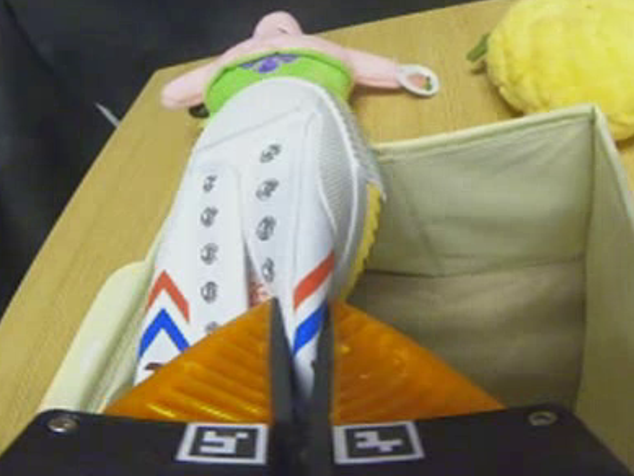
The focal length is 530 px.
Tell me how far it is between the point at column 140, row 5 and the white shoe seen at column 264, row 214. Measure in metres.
Around 0.76 m.
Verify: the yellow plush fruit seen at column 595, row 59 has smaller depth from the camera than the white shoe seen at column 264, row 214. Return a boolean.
False
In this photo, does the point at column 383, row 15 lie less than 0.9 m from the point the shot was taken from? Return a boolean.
True
